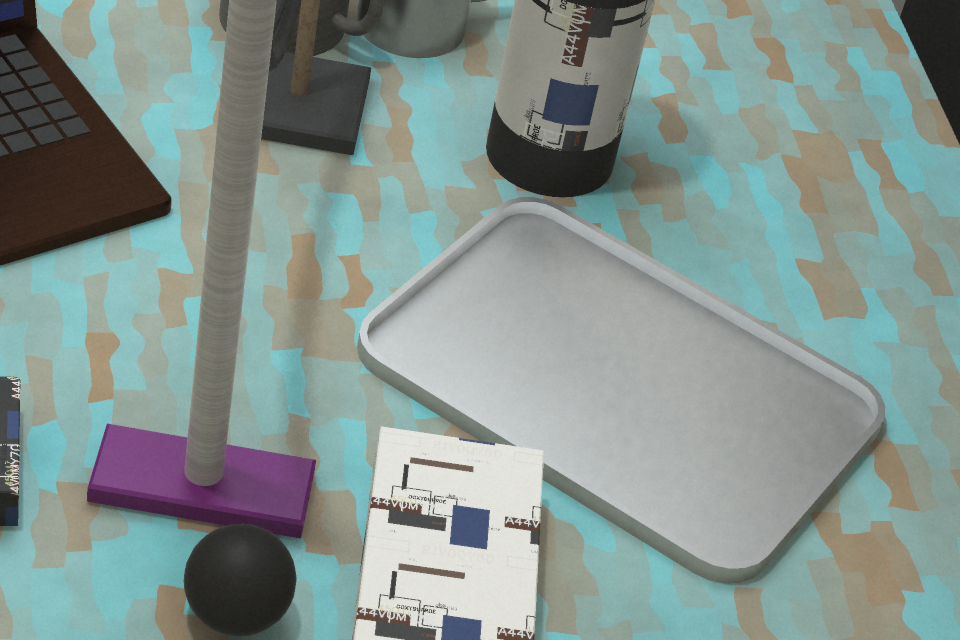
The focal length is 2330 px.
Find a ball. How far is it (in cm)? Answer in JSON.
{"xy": [240, 580], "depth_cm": 120.6}
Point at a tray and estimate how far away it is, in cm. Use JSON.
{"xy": [625, 385], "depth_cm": 142.6}
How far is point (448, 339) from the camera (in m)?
1.432
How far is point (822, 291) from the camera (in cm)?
152.3
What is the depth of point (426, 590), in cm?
123.7
